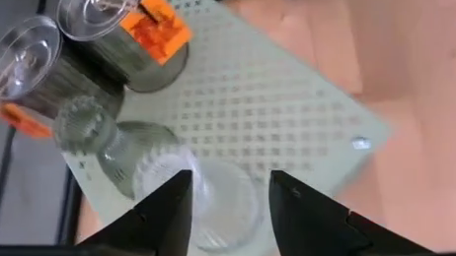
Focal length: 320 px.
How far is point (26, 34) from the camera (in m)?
0.256
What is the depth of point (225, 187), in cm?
24.4
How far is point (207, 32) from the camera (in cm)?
30.3
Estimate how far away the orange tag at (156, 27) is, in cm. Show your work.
True size: about 3.5 cm
Edge pixels: (140, 43), (174, 10)
Size in the image = sqrt((174 - 140)^2 + (43 - 10)^2) = 47 px
Distance from the camera = focal length * true size / size in the image = 320 * 3.5 / 47 = 23.8 cm
